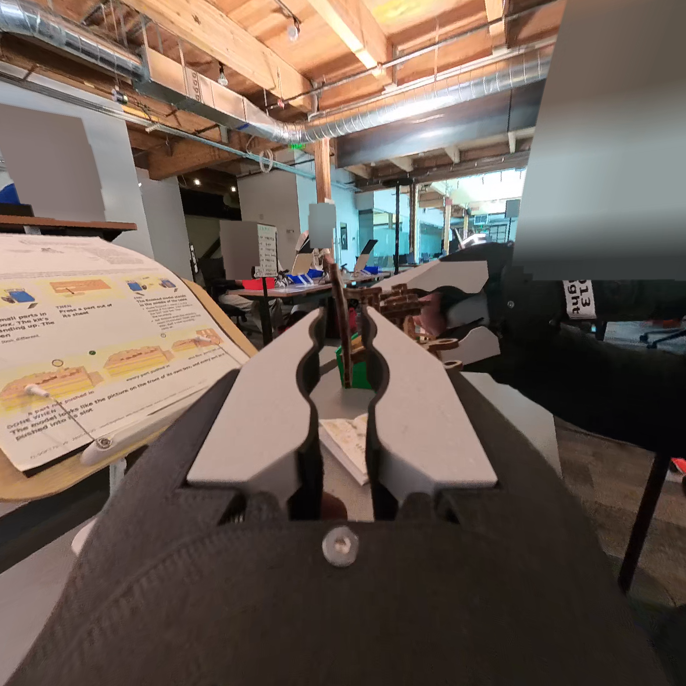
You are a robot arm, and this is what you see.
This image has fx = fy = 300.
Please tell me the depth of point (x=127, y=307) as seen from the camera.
41.1 cm
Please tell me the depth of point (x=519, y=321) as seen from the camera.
22.8 cm
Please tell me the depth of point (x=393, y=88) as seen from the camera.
378.8 cm
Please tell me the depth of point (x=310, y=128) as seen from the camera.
416.3 cm
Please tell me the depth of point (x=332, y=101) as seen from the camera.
430.4 cm
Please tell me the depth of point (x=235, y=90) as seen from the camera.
434.9 cm
